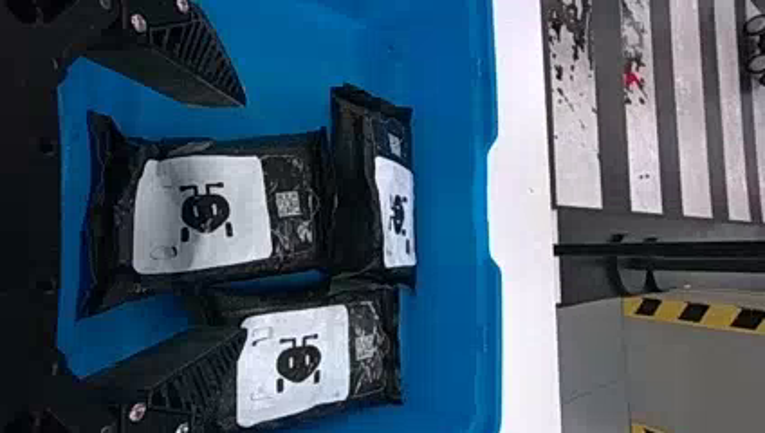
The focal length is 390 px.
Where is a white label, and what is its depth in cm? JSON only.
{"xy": [202, 224], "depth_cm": 19.1}
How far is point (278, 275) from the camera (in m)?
0.22
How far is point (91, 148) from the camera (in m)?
0.19
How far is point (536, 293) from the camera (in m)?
0.39
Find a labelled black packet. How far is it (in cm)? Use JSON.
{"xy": [320, 356], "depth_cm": 21.8}
